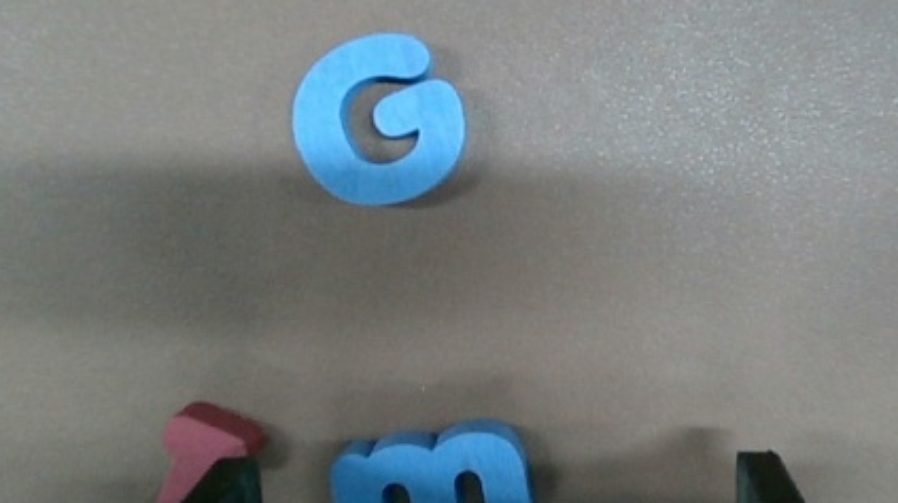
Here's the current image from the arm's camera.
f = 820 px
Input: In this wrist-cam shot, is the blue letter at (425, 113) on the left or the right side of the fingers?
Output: left
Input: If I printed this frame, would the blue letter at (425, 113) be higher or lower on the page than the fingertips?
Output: higher
